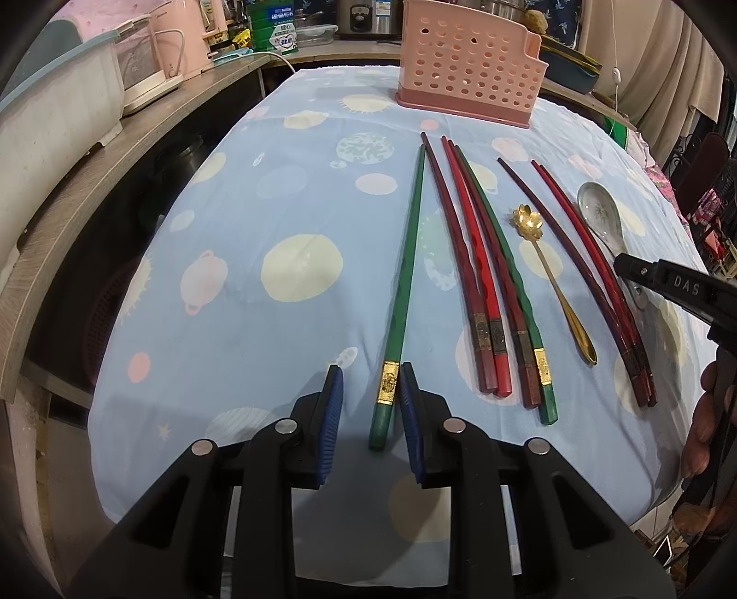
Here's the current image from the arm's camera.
### Find the depth of the spot at <570, 258>. In centimetres, please.
16.6 centimetres

### Find the depth of the spot at <377, 368>. In centimetres, please.
12.7 centimetres

### Find the depth of the spot at <556, 101>. In centimetres, please.
53.6 centimetres

### Find the depth of the spot at <468, 365>. In centimetres, please.
12.8 centimetres

### Find the depth of the spot at <289, 177>. In centimetres, please.
20.1 centimetres

### Find the depth of the spot at <233, 496>. In centimetres, please.
9.2 centimetres

